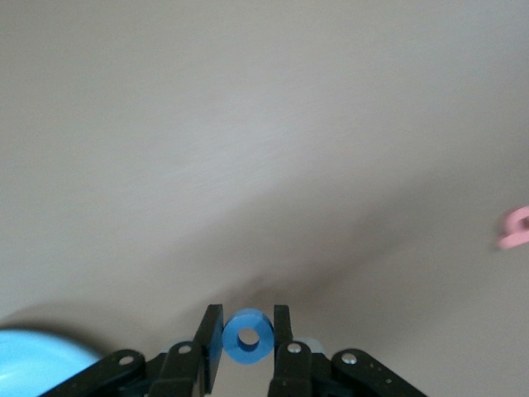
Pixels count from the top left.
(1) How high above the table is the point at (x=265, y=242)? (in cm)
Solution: 0.0 centimetres
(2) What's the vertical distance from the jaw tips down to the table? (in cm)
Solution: 6.8 centimetres
